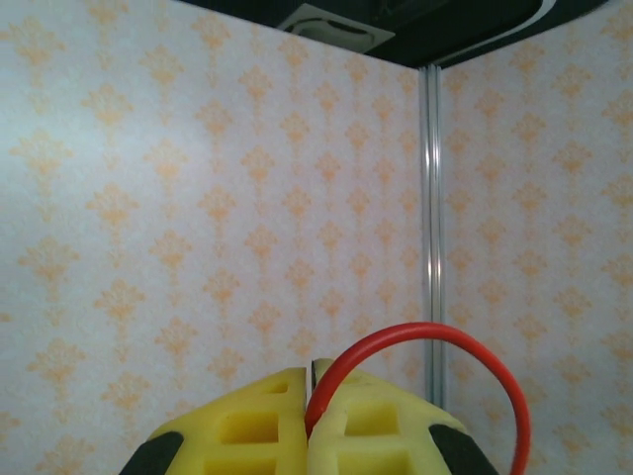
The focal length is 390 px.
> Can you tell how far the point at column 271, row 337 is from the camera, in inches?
25.2 in
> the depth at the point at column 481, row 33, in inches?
117.8 in
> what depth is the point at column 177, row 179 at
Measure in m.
0.539 m
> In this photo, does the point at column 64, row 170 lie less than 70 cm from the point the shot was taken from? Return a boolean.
True
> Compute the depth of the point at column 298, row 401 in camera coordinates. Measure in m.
0.074 m
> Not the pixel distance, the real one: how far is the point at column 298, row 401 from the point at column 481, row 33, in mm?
3591 mm
